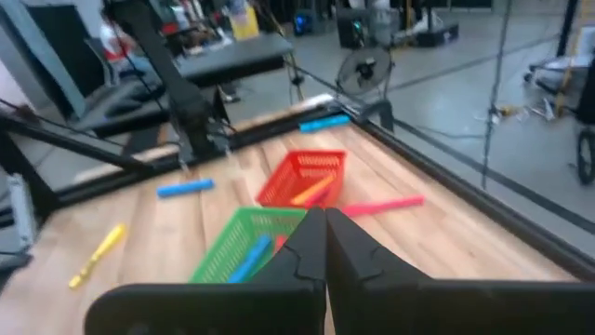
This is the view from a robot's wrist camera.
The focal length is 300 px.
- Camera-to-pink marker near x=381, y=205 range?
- 47 centimetres.
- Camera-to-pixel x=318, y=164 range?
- 55 centimetres.
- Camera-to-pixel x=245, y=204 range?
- 55 centimetres.
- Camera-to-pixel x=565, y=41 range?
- 273 centimetres.
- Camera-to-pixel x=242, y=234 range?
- 45 centimetres.
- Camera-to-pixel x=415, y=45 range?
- 453 centimetres.
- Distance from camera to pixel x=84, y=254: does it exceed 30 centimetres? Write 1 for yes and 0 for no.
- 1
